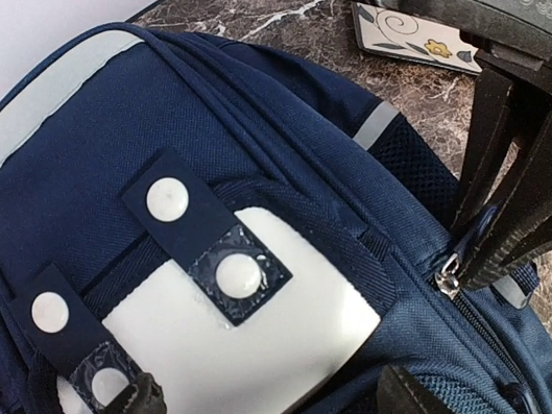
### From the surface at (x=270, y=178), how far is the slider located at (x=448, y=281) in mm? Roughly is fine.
Best guess: 80 mm.

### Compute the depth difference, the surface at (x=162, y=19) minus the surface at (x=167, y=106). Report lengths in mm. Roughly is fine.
By about 242 mm.

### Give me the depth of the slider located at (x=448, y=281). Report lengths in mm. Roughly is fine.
Its depth is about 129 mm.

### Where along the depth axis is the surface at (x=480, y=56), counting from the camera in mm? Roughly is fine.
Depth: 123 mm.

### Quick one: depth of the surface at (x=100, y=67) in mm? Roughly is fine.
Somewhere near 133 mm.

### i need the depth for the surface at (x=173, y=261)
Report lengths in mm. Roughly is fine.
Looks like 113 mm.

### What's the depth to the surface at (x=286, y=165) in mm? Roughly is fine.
Close to 130 mm.

